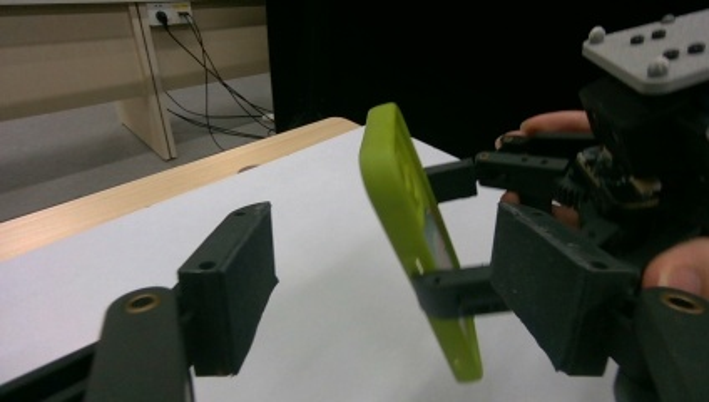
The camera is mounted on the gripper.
> Check: pixel (669, 280) nearer than 19cm to camera? True or false?
True.
> I need the actual distance from pixel (678, 77) to pixel (669, 280), not the on-screen one. (Unit: cm) Roughly is fine. Number only.
7
> What distance is pixel (76, 320) from the camera at in cm? Roughly is fine. Number only.
29
> Checking: how far is pixel (527, 134) from my camera right now in cm? Roughly is fine. Number only.
21
